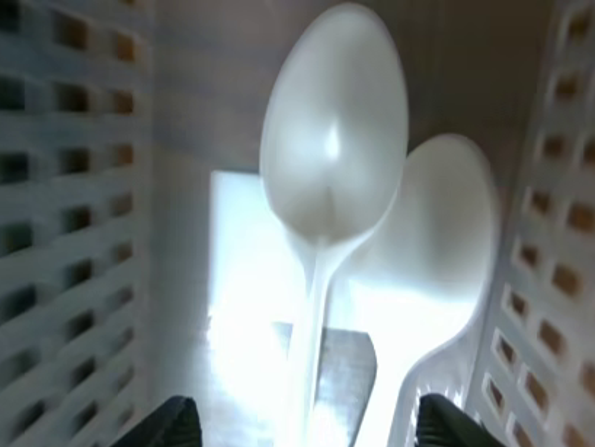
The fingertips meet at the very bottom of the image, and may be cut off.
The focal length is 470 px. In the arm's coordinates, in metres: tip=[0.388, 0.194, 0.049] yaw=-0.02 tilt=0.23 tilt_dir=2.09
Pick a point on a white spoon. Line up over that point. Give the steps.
White spoon: pixel (418, 271)
Spot straight below the gripper: (320, 331)
Gap right in the image: about 0.029 m
Gap up in the image: about 0.021 m
Image right, in the arm's axes = (cos(yaw), sin(yaw)) = (cos(-0.02), sin(-0.02)) = (1.000, -0.020)
Image up, in the arm's axes = (-sin(yaw), cos(yaw)) = (0.020, 1.000)
Move = gap right * image right + gap up * image up = 0.029 * (1.000, -0.020) + 0.021 * (0.020, 1.000) = (0.029, 0.020) m
Goal = tip + move = (0.388, 0.194) + (0.029, 0.020) = (0.417, 0.214) m
Length of the move = sqrt(0.029^2 + 0.020^2) = 0.035 m
Lined up before the move (within 0.02 m)? 0.035 >= 0.02, so no
